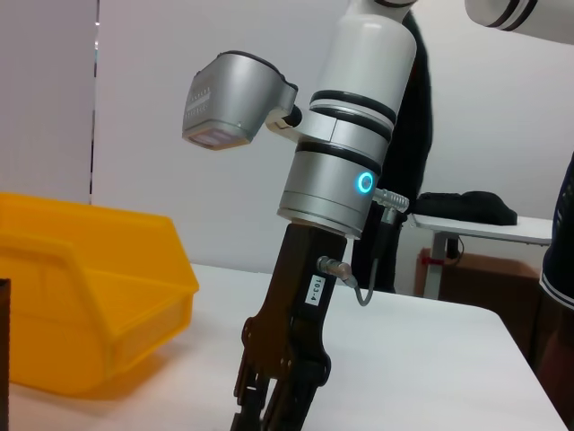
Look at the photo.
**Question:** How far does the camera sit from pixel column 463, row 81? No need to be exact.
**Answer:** I'd say 105 in.

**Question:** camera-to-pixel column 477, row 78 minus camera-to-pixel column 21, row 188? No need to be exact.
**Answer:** Just about 77 in.

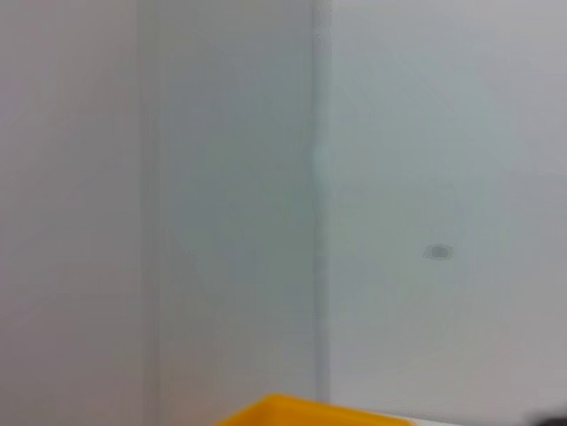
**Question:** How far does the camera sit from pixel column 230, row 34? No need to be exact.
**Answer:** I'd say 27 in.

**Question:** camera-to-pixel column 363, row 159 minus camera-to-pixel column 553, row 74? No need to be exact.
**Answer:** Just about 6 in.

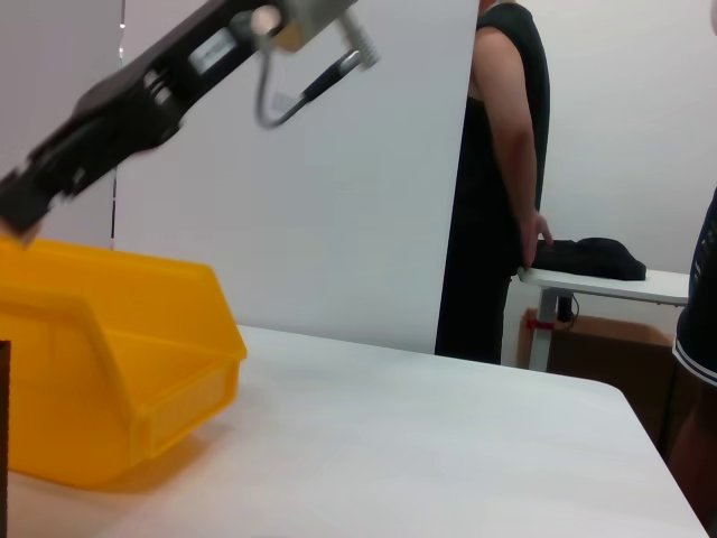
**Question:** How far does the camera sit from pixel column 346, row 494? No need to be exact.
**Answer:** I'd say 17 in.

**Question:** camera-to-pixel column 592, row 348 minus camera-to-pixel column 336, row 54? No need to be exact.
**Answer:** Just about 65 in.

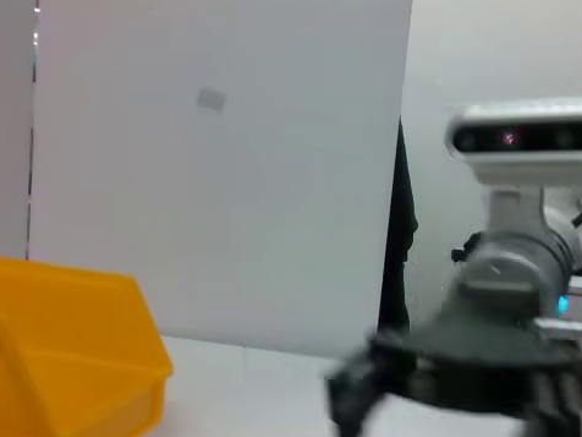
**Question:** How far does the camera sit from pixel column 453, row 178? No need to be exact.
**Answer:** I'd say 111 in.

